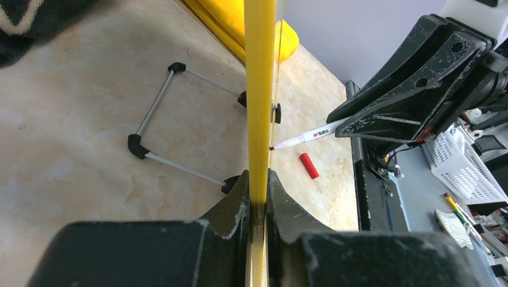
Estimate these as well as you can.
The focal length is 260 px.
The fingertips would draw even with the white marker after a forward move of 8.2 cm.
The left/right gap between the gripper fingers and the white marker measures 6.0 cm to the right.
